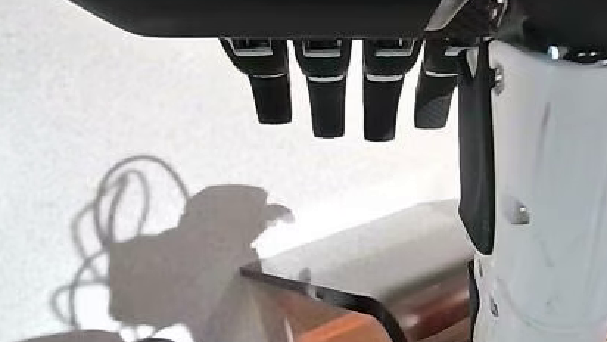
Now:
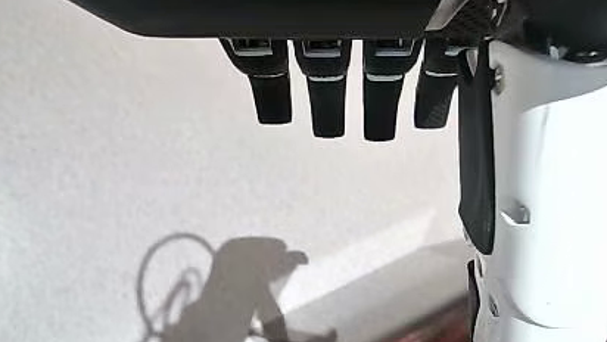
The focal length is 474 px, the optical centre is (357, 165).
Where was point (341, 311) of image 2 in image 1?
[335, 257]
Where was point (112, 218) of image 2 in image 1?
[102, 135]
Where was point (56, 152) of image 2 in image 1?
[44, 57]
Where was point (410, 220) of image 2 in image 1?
[412, 172]
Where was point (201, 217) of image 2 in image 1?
[197, 144]
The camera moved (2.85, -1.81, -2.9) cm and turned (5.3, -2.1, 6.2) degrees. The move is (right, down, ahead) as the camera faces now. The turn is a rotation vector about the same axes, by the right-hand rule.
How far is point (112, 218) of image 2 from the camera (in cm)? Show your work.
Same point in image 1: (102, 135)
Lens distortion: small
Corrected for the turn = (102, 135) rotated by (-5.3, 2.1, -6.2) degrees = (124, 205)
Shift in y = 205 - 218 = -13 px
Pixels from centre = 205 - 165 = 40 px
Depth = (focal length * move down - pixels from centre * move ahead) / shift = (474 * (-1.81) - 40 * (-2.9)) / (-13) = (-857.94 - (-116)) / (-13) = -741.94 / (-13) = 57.1 cm
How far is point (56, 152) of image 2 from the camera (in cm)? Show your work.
Same point in image 1: (44, 57)
Lens distortion: small
Corrected for the turn = (44, 57) rotated by (-5.3, 2.1, -6.2) degrees = (65, 136)
Shift in y = 136 - 152 = -16 px
Pixels from centre = 136 - 165 = -29 px
Depth = (focal length * move down - pixels from centre * move ahead) / shift = (474 * (-1.81) - (-29) * (-2.9)) / (-16) = (-857.94 - 84.1) / (-16) = -942.04 / (-16) = 58.9 cm
